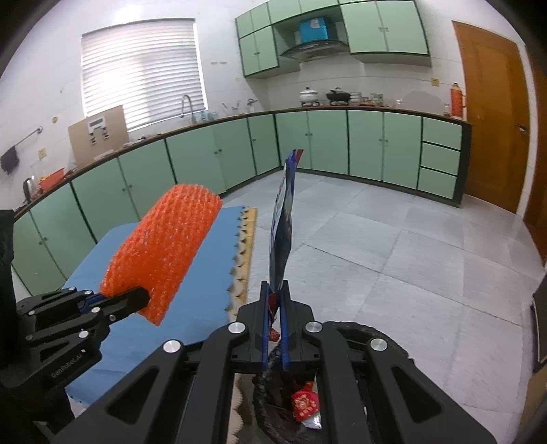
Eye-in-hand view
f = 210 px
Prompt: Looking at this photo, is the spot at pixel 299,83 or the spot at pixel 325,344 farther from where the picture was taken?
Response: spot at pixel 299,83

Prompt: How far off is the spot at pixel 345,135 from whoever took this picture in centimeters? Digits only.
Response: 182

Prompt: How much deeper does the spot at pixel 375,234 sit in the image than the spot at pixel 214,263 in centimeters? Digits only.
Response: 86

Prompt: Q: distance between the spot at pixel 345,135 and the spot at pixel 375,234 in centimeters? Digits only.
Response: 113

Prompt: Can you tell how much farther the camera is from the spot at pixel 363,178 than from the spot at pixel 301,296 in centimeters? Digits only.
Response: 100

